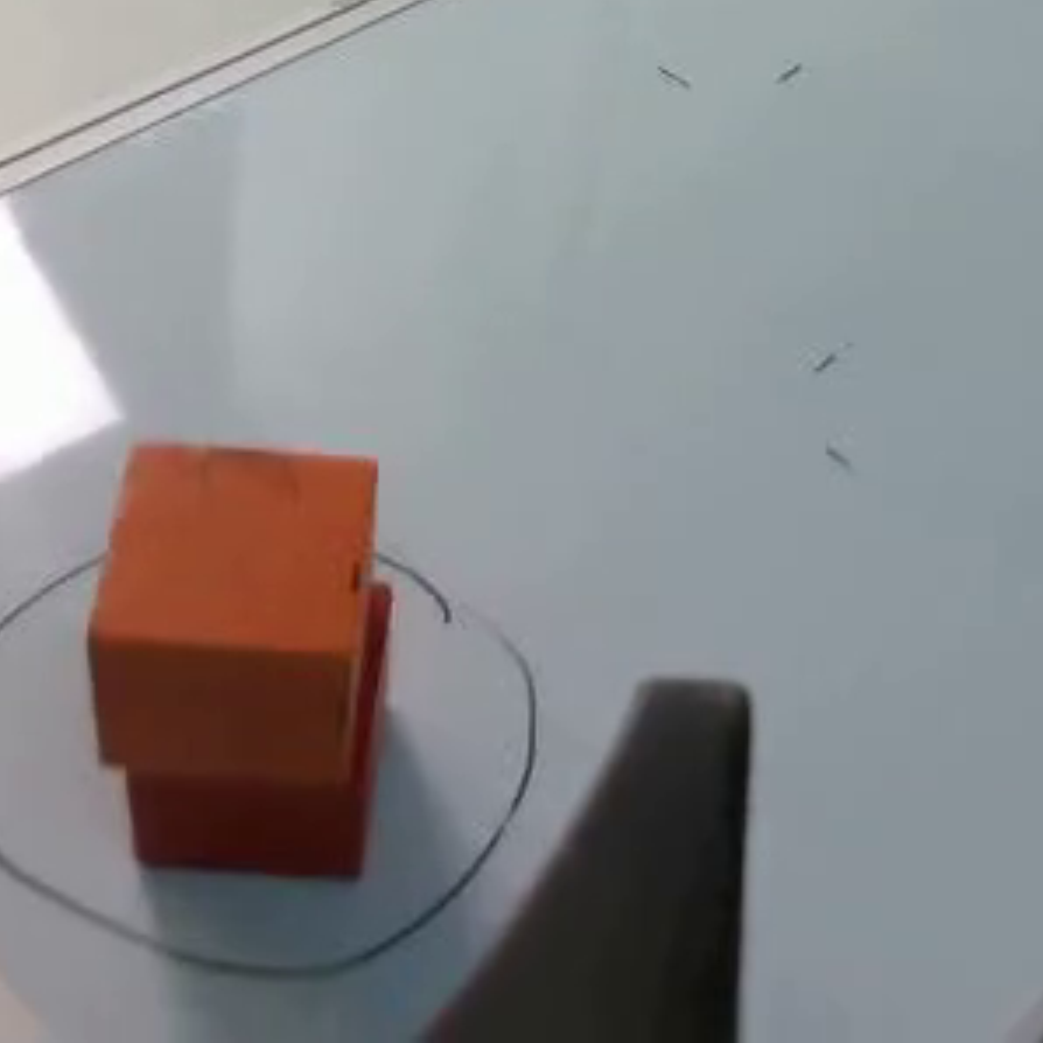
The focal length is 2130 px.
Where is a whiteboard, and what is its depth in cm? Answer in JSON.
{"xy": [859, 281], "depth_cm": 66.7}
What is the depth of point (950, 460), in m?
0.619
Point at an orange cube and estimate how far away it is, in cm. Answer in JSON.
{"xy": [229, 607], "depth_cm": 41.9}
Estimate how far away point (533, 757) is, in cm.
52.4
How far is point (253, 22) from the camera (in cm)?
71.5
